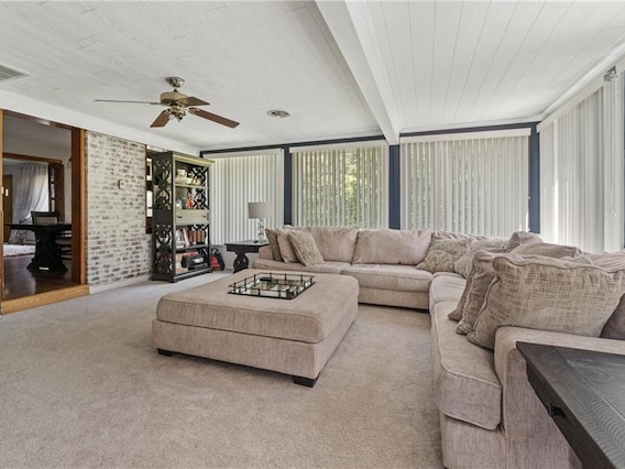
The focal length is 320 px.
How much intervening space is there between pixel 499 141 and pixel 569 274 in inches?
160

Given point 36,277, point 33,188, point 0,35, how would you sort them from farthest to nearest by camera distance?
1. point 33,188
2. point 36,277
3. point 0,35

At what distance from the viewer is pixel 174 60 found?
2741 millimetres

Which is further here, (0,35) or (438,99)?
(438,99)

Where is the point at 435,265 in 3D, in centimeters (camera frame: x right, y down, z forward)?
(146, 38, 391)

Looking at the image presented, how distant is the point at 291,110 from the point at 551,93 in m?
2.94

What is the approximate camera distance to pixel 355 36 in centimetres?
204

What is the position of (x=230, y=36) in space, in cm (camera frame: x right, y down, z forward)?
(-62, -149, 243)

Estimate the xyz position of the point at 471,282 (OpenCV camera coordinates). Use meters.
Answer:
(0.88, 0.27, 1.83)

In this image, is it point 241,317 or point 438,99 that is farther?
point 438,99

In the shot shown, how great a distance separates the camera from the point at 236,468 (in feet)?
4.39

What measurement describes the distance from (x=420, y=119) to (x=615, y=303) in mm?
3790

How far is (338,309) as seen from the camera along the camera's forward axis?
92.7 inches

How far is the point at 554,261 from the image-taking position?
4.48 feet

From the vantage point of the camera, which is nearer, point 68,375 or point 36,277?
point 68,375

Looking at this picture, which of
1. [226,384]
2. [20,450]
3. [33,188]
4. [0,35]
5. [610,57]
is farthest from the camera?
[33,188]

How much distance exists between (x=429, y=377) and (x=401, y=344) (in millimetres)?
560

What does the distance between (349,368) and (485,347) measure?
99cm

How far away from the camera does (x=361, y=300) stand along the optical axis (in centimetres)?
384

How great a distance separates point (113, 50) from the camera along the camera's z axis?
8.43 ft

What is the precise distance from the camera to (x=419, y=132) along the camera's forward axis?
503cm

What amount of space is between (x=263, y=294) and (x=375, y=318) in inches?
57.1

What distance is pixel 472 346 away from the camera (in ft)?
5.05
